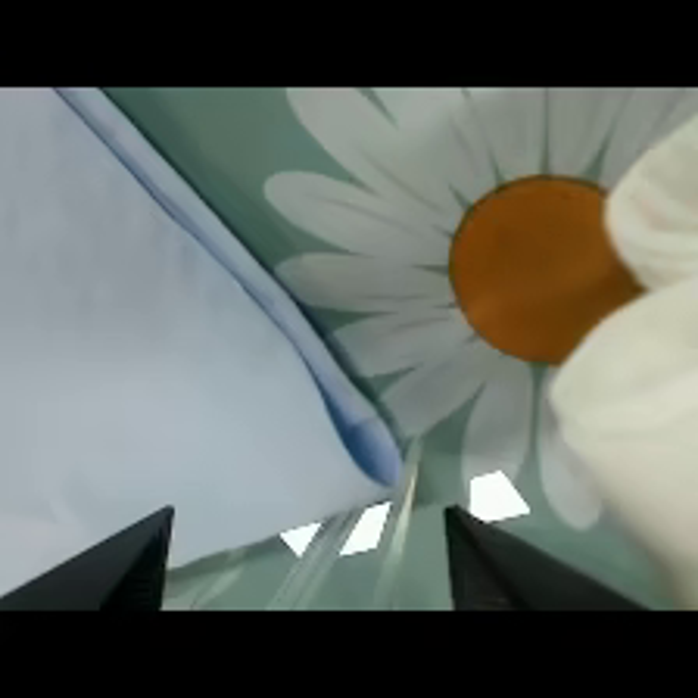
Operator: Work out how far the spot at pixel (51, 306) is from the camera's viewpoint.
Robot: 23.3 centimeters.
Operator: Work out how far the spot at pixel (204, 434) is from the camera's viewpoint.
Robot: 23.7 centimeters.
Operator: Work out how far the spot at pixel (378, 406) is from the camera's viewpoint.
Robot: 19.6 centimeters.
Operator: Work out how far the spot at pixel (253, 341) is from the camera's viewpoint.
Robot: 20.3 centimeters.
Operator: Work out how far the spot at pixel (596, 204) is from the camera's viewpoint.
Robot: 13.9 centimeters.
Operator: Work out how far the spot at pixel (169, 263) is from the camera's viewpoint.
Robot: 19.9 centimeters.
